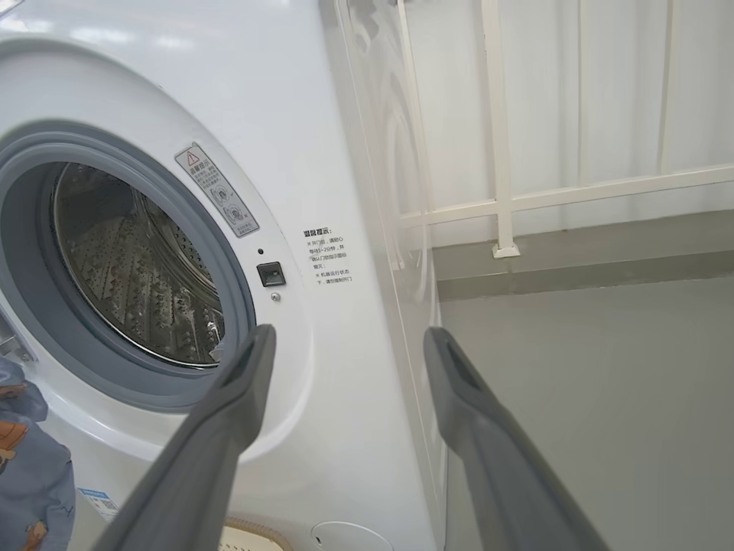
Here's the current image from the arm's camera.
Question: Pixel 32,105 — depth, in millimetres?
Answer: 277

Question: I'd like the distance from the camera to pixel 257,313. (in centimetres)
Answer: 33.5

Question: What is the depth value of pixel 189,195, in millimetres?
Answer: 294

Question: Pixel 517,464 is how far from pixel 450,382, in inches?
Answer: 0.8

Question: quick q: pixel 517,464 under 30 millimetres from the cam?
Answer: no

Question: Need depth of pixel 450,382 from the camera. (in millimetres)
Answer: 82

